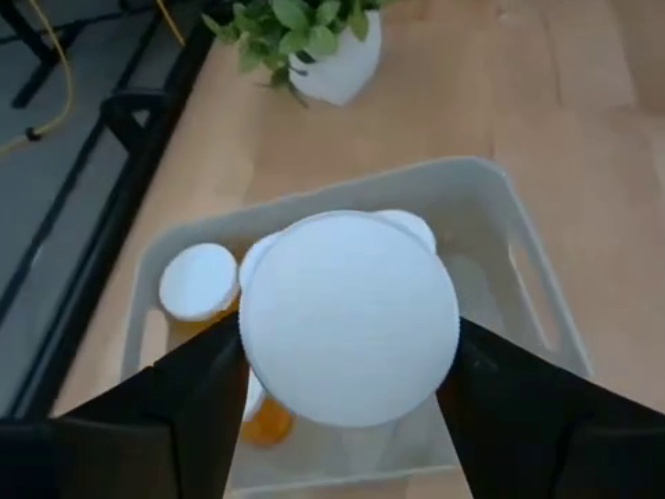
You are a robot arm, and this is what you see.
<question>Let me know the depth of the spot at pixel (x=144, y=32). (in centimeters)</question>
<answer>About 223.8 cm</answer>
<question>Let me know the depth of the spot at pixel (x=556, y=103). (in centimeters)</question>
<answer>About 32.9 cm</answer>
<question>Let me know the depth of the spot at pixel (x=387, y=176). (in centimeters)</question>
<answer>About 23.1 cm</answer>
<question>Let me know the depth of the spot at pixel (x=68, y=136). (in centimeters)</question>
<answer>About 193.3 cm</answer>
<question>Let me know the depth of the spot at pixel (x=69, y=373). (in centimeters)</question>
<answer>About 30.5 cm</answer>
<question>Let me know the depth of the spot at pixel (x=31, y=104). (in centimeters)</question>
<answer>About 220.0 cm</answer>
